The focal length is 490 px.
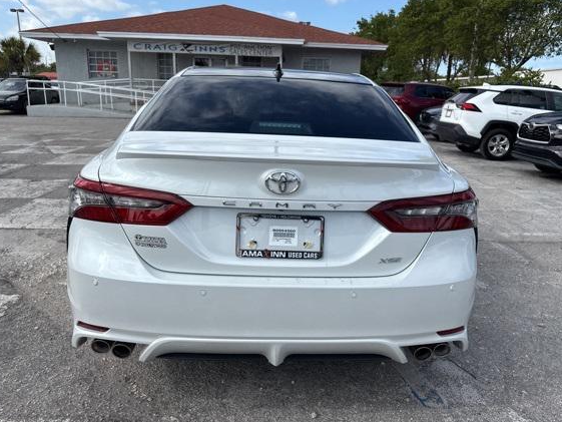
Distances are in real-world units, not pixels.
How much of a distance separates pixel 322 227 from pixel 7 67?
62629 millimetres

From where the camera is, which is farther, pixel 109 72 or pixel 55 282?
pixel 109 72

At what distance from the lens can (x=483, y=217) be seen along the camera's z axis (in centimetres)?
641

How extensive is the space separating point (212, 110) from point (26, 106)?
22.1 metres

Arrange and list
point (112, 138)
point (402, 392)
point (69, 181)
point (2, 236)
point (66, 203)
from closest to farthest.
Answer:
point (402, 392) → point (2, 236) → point (66, 203) → point (69, 181) → point (112, 138)

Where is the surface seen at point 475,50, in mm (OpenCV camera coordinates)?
(10311, -8498, 26111)

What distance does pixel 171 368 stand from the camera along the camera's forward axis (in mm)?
2868

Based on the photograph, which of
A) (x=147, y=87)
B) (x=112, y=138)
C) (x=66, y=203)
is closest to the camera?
(x=66, y=203)

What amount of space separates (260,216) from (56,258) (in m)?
3.15

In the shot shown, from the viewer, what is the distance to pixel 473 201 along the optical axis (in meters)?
2.37

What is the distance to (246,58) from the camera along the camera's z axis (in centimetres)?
2468

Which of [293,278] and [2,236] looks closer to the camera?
[293,278]

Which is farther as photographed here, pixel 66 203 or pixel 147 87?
pixel 147 87

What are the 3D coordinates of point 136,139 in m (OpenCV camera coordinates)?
(-0.69, -0.34, 2.37)

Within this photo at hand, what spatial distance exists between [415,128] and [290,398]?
166cm

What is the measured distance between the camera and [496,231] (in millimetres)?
5810

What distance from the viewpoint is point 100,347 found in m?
2.33

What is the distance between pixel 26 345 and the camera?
3070 mm

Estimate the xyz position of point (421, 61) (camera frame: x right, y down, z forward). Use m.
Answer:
(11.16, -11.87, 39.23)

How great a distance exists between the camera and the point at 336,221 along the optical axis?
7.16 ft

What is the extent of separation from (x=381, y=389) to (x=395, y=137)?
4.58 ft

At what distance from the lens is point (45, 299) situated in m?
3.72

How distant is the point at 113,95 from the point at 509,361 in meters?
21.0
